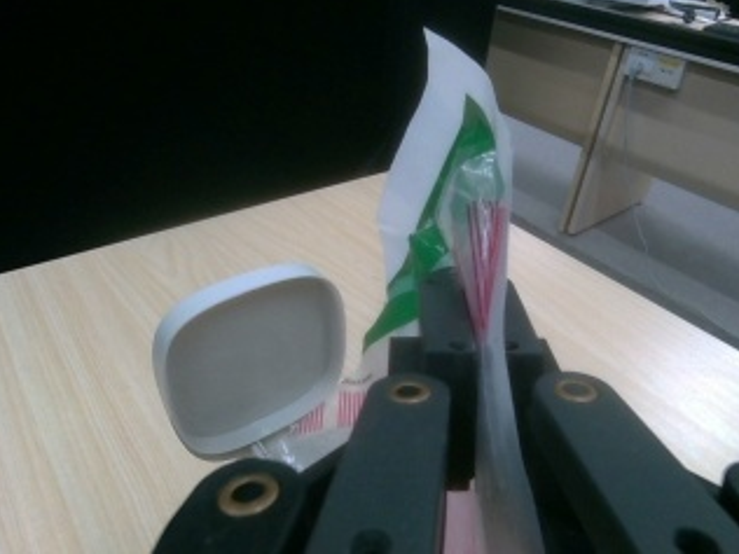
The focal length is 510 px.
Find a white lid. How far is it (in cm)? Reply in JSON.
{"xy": [251, 337], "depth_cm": 19.0}
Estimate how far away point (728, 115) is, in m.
1.445
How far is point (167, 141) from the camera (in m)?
0.792
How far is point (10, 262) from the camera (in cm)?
71.3
